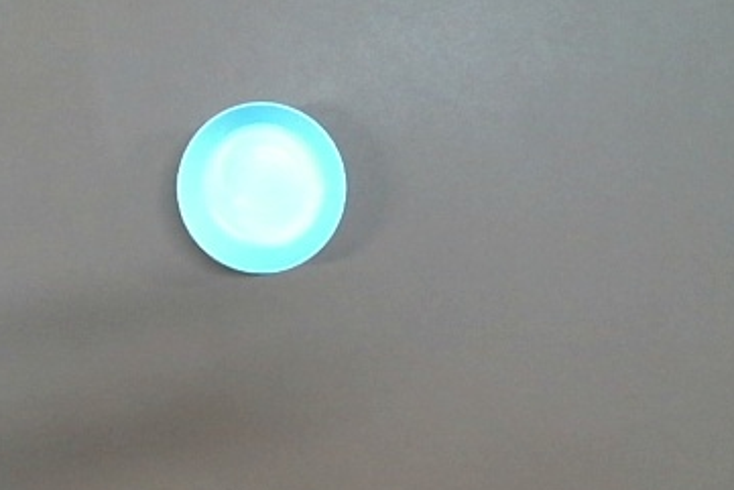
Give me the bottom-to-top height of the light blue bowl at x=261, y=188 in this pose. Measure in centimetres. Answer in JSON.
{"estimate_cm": 2.8}
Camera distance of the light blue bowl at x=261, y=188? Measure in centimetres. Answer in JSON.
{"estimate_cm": 58.6}
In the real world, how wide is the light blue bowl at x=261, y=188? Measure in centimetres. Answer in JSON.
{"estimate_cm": 12.1}
